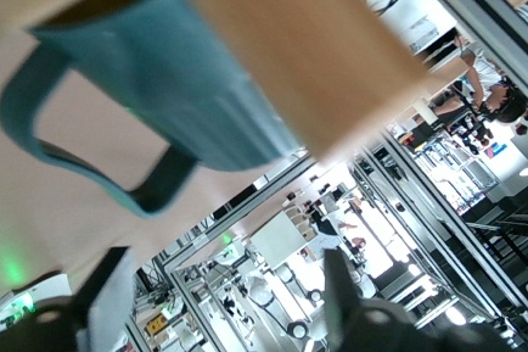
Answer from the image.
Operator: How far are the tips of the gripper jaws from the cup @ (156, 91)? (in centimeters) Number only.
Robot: 8.1
